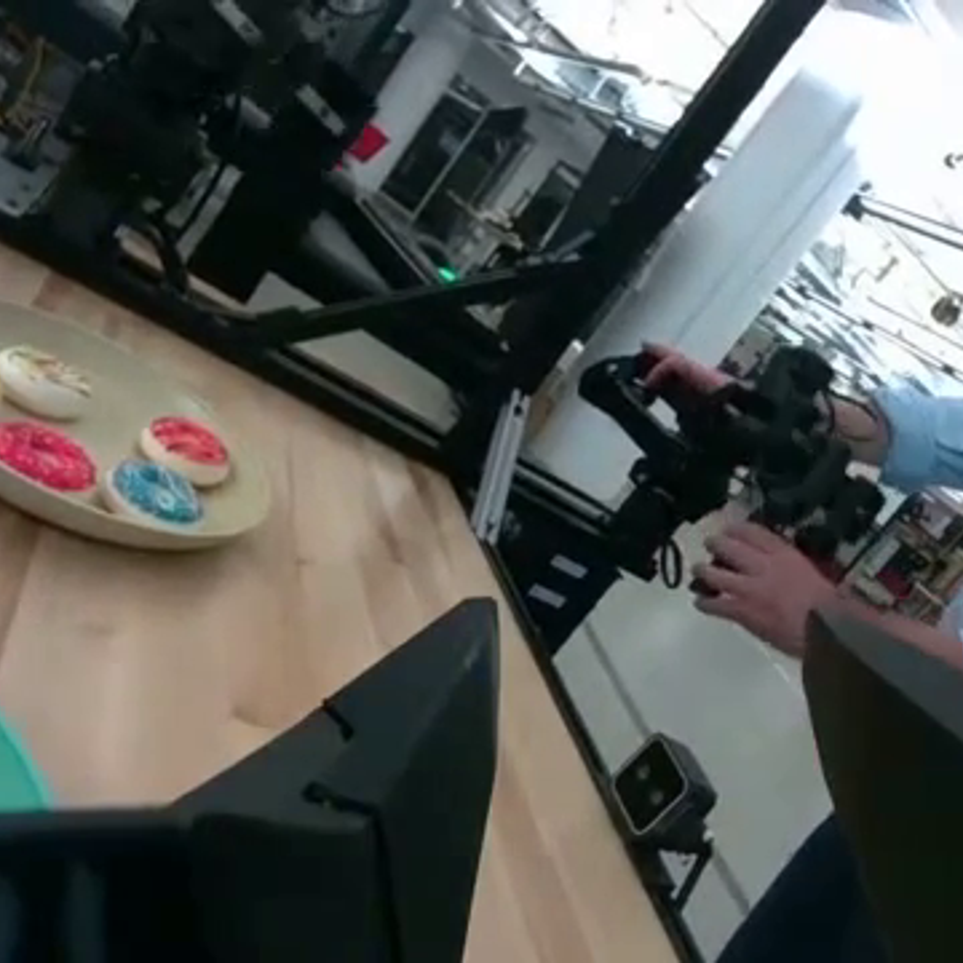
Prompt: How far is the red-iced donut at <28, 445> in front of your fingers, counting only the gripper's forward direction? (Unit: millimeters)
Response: 262 mm.

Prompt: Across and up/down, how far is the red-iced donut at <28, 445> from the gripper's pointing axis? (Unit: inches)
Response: 10.0 in left / 2.1 in down.

